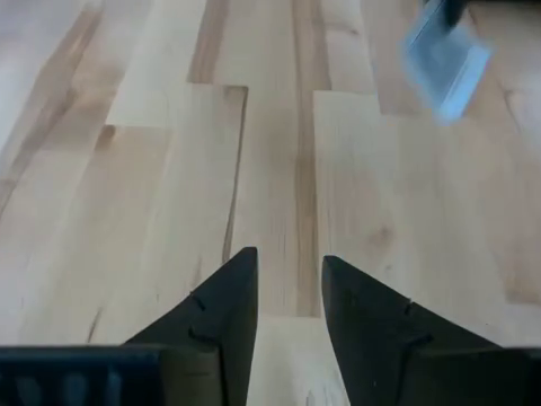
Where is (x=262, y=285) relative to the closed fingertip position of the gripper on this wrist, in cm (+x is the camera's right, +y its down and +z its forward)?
(-0.9, 1.9, 6.0)

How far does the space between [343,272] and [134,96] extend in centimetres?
20.1

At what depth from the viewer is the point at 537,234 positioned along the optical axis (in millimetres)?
195

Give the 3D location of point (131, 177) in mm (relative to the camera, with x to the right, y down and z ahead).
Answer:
(-78, -14, 201)

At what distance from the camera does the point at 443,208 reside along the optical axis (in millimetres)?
201

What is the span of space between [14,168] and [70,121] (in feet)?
0.145

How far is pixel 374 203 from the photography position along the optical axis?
7.89 inches

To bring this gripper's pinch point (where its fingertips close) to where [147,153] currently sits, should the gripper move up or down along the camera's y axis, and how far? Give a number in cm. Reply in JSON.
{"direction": "up", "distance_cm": 4.9}

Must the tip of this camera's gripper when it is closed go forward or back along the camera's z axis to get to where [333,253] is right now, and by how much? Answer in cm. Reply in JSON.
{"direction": "forward", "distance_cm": 7.2}

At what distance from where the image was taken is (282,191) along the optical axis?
0.201 m

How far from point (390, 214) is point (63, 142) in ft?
0.632

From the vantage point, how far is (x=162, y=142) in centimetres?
21.6

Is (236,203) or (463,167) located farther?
(463,167)

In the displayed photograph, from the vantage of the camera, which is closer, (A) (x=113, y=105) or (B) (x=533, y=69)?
(A) (x=113, y=105)

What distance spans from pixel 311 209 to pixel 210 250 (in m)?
0.058

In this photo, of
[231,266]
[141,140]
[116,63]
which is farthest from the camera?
[116,63]

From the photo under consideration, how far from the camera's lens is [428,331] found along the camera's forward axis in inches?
2.53

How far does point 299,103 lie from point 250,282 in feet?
0.578

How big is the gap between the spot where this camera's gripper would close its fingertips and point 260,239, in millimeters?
75

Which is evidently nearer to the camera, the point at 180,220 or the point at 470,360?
the point at 470,360

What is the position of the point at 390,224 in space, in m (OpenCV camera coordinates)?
(0.062, 0.011, 0.193)

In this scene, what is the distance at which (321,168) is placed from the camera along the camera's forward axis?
8.34 inches

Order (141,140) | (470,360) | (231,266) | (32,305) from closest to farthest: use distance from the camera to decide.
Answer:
(470,360)
(231,266)
(32,305)
(141,140)

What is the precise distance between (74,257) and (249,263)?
0.116 metres

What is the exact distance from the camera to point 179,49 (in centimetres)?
26.9

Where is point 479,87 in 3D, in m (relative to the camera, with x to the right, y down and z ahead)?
(0.146, -0.081, 0.261)

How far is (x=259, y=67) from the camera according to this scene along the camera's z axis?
0.261 metres
